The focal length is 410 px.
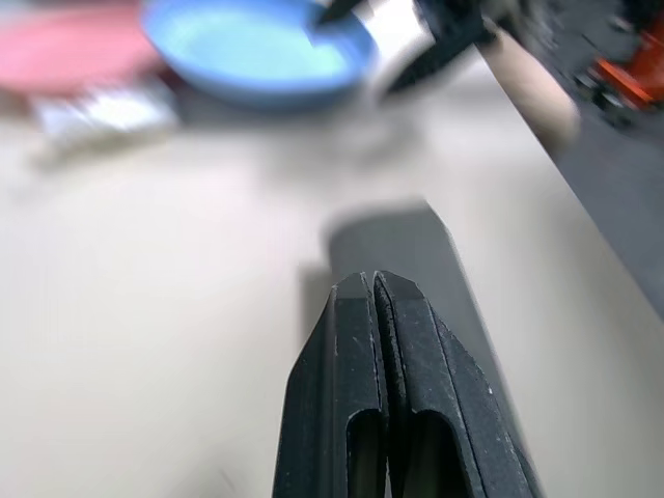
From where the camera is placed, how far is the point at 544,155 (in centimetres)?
28.4

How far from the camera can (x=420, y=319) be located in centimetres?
7.3

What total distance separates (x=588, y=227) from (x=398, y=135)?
0.138 metres

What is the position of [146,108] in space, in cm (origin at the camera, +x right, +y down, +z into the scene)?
(-13.7, -10.4, 30.5)

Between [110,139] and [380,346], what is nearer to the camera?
[380,346]

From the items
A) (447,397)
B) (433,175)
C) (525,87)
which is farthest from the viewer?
(525,87)

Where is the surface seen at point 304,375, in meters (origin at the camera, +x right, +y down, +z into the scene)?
(-0.004, 0.020, 0.065)

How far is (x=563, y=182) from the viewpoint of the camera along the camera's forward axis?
0.869 feet

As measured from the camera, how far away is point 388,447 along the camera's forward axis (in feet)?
0.201

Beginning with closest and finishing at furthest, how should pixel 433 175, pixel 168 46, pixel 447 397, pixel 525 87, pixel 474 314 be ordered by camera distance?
pixel 447 397, pixel 474 314, pixel 433 175, pixel 168 46, pixel 525 87

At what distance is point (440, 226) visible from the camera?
22.9 cm

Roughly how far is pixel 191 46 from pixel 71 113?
5.41 inches

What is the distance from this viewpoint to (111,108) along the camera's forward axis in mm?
293

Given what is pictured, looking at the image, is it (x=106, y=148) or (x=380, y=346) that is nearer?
(x=380, y=346)

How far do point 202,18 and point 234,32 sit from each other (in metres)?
0.034

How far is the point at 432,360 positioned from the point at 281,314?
0.138m

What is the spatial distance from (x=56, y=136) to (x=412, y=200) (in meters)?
0.242

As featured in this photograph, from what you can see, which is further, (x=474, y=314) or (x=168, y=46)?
(x=168, y=46)

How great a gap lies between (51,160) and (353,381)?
0.315 metres

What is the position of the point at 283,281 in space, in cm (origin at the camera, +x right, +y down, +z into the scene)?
(-2.4, 1.7, 21.0)

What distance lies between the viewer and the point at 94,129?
283mm

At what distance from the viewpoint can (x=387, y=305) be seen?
0.075 metres

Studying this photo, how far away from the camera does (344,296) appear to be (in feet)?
0.258
